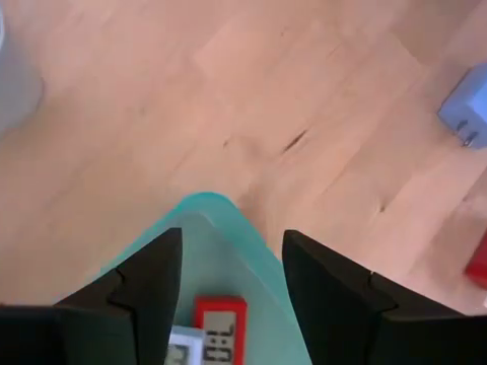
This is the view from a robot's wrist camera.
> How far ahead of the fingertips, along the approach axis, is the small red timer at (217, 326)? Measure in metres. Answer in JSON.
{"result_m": 0.077}
